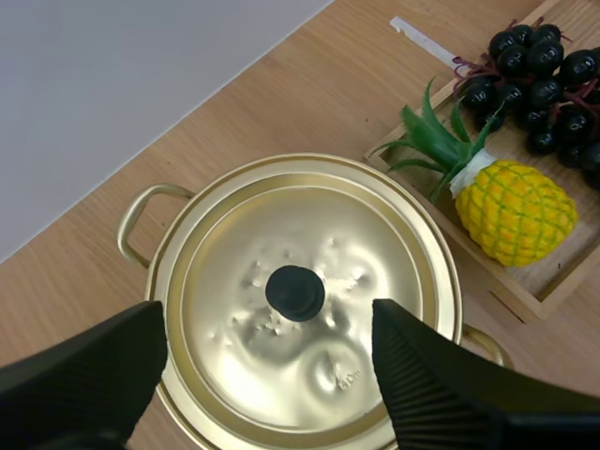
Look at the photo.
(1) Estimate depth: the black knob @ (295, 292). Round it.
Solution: 17 centimeters.
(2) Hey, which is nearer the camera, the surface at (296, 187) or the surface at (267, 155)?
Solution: The surface at (296, 187).
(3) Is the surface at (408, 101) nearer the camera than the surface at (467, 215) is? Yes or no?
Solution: No.
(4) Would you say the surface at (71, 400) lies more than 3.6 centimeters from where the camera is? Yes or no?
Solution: Yes.
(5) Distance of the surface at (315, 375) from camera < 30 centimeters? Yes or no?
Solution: Yes.
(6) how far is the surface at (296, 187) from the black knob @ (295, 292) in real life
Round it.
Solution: 7 centimeters.
